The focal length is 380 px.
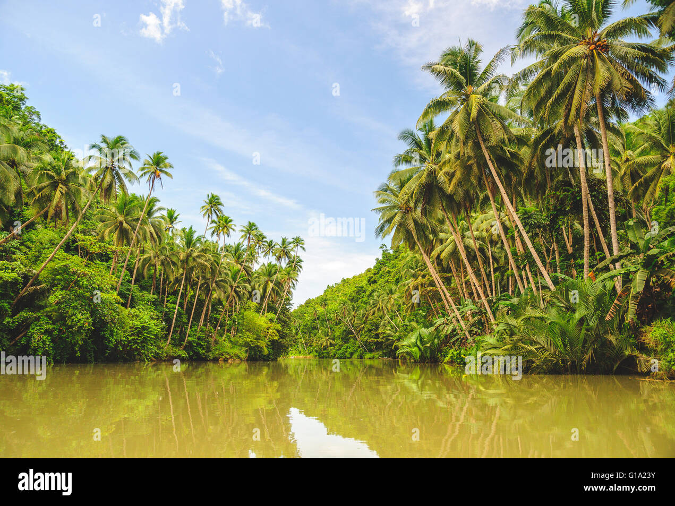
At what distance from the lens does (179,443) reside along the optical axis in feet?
18.3

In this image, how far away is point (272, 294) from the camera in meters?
49.3

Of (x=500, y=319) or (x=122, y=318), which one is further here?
(x=122, y=318)

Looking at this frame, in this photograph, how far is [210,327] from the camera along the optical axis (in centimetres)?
4316

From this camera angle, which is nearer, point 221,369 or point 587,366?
point 587,366

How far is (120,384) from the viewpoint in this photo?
1384cm

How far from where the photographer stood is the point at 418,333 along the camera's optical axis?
94.6 ft

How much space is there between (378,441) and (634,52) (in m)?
16.6

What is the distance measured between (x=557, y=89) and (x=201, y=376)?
19941 mm

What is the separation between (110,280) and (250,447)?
22909 mm

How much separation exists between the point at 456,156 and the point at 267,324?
28.9 meters

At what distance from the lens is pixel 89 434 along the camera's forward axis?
608 cm

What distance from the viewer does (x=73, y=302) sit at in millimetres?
21502

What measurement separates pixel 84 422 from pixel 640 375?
52.6 ft

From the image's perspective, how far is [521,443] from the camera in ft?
17.5

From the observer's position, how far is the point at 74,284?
72.1 ft

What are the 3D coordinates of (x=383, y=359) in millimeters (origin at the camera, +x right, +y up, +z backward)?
(6073, -13948, -49666)

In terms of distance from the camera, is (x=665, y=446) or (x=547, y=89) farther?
(x=547, y=89)

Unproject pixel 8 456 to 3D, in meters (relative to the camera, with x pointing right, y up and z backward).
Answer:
(-4.24, -2.63, -4.87)

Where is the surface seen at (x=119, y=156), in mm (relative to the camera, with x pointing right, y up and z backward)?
(-15041, 6659, -26050)
